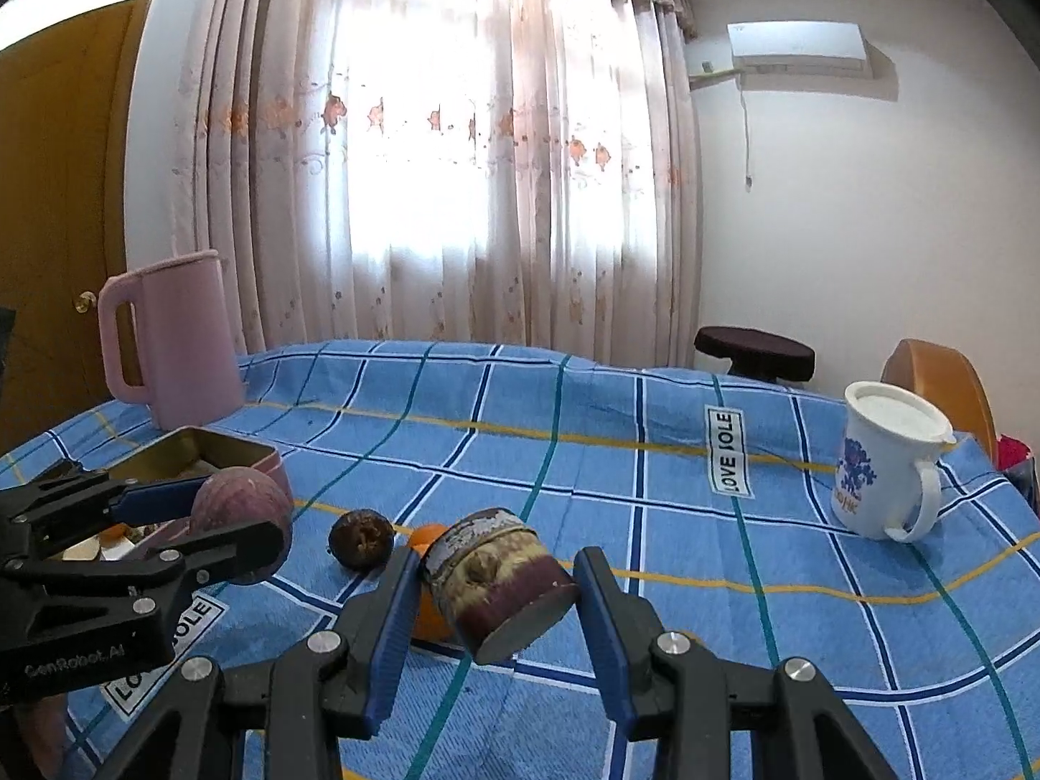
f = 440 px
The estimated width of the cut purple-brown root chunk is 31 millimetres.
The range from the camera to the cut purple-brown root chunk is 98 millimetres.
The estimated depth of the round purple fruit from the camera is 151 millimetres.
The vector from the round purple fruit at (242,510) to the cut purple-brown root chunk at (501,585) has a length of 113 millimetres.
